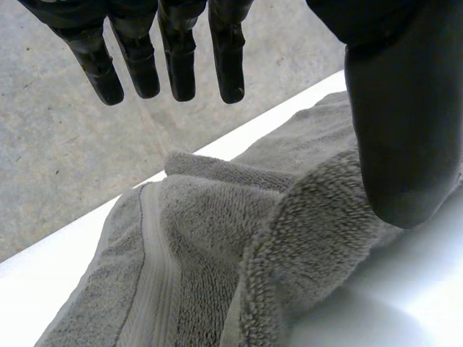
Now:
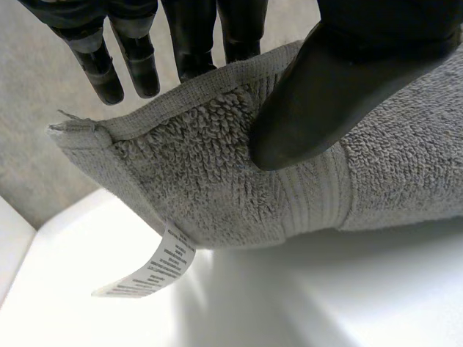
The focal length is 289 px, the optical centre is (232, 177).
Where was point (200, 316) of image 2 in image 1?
out of view
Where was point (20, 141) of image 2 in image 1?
out of view
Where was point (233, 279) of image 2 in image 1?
out of view
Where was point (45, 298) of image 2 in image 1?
out of view
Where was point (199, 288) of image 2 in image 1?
out of view
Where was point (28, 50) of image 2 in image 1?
out of view
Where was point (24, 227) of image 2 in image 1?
out of view
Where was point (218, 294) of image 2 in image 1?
out of view
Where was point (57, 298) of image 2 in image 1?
out of view
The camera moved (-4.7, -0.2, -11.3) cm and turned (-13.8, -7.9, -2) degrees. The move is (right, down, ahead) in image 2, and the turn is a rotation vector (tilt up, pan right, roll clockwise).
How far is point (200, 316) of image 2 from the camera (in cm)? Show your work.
Match in image 1: out of view, so can't triangulate
Depth by eye ≈ 30.7 cm
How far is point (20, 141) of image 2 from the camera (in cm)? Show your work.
Match in image 1: out of view, so can't triangulate
Depth by eye ≈ 61.6 cm
